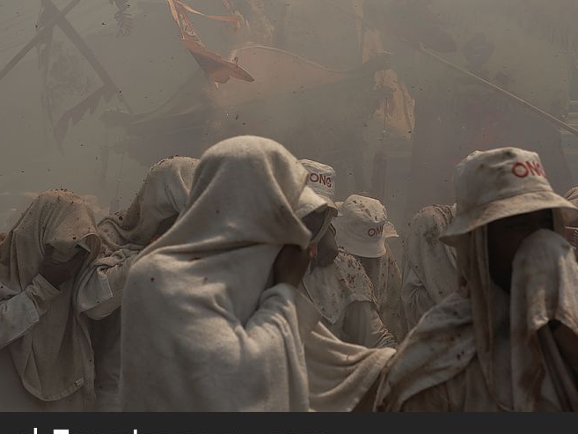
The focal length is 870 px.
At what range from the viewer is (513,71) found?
13.7 metres

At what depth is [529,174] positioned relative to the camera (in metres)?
2.35

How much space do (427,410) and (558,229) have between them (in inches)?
24.6

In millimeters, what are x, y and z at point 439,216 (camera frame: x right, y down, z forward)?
(896, -5, 5154)

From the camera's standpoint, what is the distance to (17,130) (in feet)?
47.9

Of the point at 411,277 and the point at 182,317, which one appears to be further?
the point at 411,277

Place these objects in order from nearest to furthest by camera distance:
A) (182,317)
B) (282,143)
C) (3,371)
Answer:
1. (182,317)
2. (3,371)
3. (282,143)

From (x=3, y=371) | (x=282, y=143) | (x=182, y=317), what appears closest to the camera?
(x=182, y=317)

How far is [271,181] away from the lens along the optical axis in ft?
7.98

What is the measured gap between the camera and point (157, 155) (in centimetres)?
1357

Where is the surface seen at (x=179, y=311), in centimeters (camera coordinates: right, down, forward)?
(-29, 25, 230)

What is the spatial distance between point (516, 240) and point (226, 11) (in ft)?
40.0

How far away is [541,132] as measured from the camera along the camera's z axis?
44.4ft

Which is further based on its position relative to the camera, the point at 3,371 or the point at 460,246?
the point at 3,371

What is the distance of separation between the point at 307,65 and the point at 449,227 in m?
11.5

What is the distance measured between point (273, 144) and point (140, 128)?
11.6m

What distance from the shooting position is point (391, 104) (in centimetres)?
1381

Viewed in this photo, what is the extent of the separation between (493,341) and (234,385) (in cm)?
71

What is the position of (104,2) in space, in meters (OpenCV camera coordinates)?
(-3.05, -3.55, 14.49)

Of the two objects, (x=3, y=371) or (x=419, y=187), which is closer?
(x=3, y=371)

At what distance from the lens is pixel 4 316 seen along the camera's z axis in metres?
4.23

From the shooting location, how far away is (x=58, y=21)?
14.3 meters

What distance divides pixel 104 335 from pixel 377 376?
244 cm
